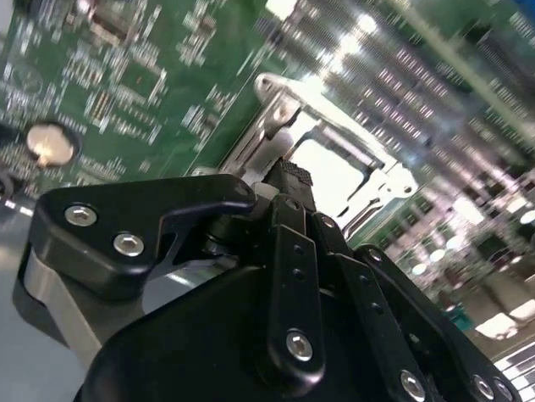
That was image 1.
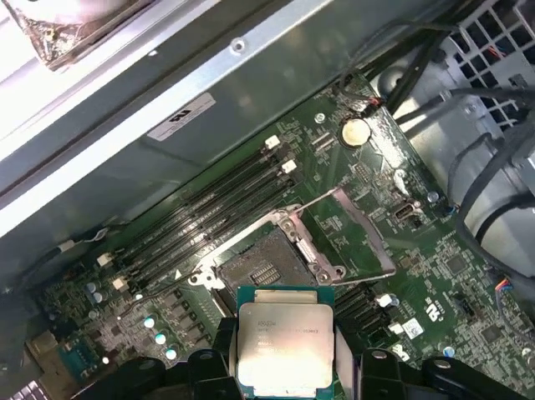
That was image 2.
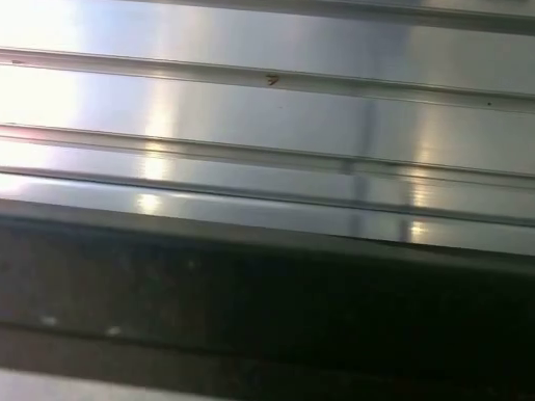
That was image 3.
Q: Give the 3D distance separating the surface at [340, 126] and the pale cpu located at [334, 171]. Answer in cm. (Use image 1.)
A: 2.2 centimeters
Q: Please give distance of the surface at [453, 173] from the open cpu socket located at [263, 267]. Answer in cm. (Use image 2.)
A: 15.9 centimeters
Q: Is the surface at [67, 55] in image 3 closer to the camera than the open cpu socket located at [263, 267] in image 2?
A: yes
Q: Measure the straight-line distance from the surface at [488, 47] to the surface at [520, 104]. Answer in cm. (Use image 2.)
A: 4.3 centimeters
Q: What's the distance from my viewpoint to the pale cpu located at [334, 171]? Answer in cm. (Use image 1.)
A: 16.6 centimeters
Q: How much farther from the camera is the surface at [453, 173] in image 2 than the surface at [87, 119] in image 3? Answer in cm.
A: 3.8 centimeters
